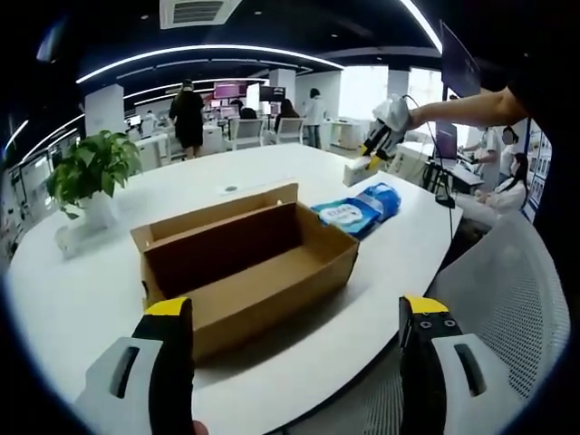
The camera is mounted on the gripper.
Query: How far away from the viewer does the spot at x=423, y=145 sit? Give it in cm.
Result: approx. 251.6cm
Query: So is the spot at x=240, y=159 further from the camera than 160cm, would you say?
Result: nope
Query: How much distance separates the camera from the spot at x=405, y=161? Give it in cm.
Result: approx. 272.7cm
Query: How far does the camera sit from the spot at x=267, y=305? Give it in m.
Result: approx. 0.187m
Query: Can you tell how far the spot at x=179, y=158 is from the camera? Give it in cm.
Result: approx. 259.9cm
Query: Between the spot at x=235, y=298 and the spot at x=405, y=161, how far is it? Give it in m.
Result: approx. 3.271m
